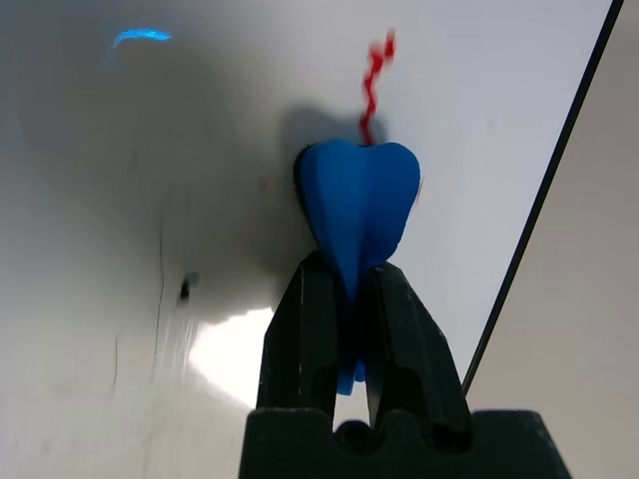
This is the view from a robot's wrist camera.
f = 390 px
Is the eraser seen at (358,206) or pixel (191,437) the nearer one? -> The eraser seen at (358,206) is nearer.
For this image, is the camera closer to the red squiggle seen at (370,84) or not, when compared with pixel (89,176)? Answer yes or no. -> no
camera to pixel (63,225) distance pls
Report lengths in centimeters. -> I'd say 9.4 centimeters.
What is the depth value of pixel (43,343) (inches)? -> Depth: 4.0 inches.
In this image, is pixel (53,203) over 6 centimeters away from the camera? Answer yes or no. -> yes
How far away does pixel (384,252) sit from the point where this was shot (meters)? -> Roughly 0.113 meters from the viewpoint.
